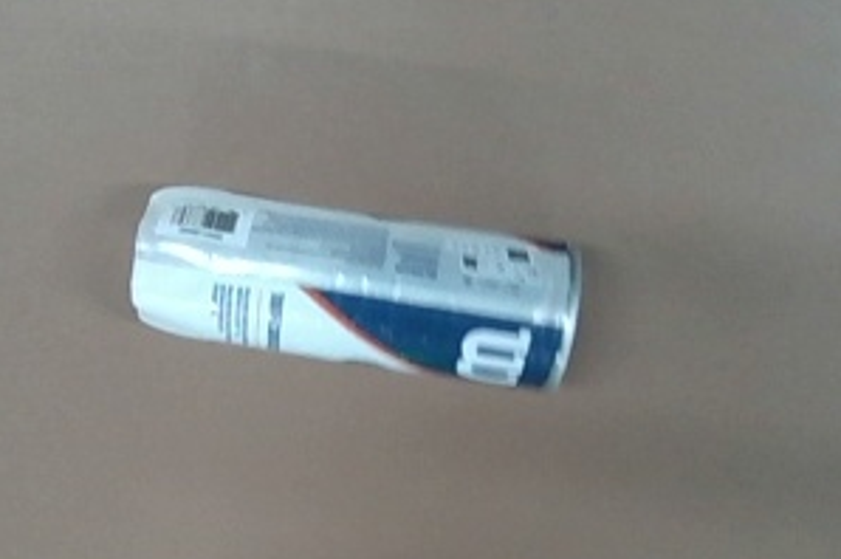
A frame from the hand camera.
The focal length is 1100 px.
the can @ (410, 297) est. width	7 cm.
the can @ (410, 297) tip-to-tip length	21 cm.
